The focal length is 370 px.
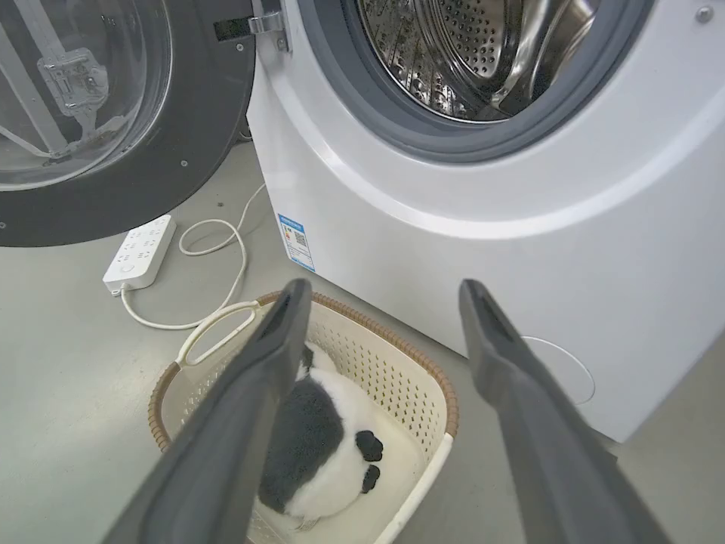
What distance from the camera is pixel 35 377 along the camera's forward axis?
632mm

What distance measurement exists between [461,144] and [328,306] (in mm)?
251

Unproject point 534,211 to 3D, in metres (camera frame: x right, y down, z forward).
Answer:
(0.164, -0.058, 0.348)

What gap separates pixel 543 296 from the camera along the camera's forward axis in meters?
0.38

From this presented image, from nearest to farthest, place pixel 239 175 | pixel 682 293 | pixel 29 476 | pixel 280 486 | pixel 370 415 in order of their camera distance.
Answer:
pixel 682 293, pixel 280 486, pixel 370 415, pixel 29 476, pixel 239 175

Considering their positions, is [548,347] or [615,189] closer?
[615,189]

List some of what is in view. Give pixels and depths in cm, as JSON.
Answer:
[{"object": "washing machine door", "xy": [120, 190], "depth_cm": 44.5}, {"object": "power strip", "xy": [139, 254], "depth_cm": 82.2}]

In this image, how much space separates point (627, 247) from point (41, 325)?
0.96 metres

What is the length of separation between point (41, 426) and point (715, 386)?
998 millimetres

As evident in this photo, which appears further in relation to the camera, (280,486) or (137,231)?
(137,231)

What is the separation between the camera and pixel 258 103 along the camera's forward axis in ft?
1.70

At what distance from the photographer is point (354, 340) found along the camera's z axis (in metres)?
0.48

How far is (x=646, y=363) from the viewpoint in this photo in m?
0.34

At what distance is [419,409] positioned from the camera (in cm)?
44.1

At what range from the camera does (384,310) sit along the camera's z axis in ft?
2.01

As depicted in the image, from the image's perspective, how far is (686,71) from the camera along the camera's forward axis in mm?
223

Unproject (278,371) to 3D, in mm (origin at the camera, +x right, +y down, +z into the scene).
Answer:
(-19, 23, 86)

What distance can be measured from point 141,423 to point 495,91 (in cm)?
80.7
